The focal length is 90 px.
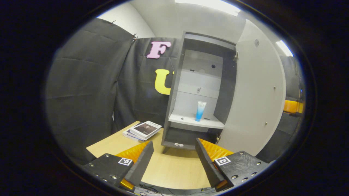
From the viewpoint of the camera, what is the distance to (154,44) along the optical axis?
101.3cm

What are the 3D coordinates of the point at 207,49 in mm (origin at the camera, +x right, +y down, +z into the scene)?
(276, -466, 574)

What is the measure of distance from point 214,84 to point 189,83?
0.782 feet

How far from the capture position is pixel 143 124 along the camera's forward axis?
0.792 m

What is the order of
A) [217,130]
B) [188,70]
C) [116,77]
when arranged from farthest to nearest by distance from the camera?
[116,77] > [188,70] > [217,130]

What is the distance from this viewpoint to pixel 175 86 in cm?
52.8

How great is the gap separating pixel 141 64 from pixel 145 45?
0.365 metres

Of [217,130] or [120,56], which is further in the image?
[120,56]

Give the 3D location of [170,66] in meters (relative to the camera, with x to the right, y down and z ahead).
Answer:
(-0.046, -0.455, 1.017)

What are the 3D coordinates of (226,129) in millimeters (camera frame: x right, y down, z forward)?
(317, 208, 429)

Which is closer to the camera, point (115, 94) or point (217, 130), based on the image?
point (217, 130)

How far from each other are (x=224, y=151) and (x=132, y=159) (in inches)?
4.95

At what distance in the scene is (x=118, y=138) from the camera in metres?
0.587

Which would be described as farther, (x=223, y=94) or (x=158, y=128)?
(x=158, y=128)

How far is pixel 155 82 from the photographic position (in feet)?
3.382

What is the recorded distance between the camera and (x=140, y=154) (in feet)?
0.297

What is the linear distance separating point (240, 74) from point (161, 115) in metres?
0.946

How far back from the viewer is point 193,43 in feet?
1.722

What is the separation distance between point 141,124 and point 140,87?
544mm

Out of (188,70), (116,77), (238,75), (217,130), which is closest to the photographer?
(238,75)

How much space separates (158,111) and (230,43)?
1.077 metres

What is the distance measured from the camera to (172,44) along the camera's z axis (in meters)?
1.004

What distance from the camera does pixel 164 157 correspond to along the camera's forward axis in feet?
1.709
